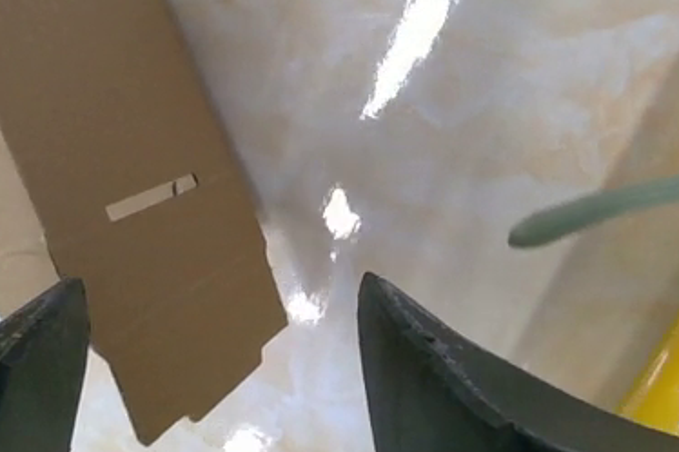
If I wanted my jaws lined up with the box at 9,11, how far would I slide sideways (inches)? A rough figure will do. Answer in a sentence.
The side-to-side move that centers the gripper on the box at 9,11 is 2 in to the left.
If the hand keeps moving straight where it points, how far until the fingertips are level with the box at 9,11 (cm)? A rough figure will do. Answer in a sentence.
The box at 9,11 lies ahead of the gripper tips, along the gripper axis, by 7 cm.
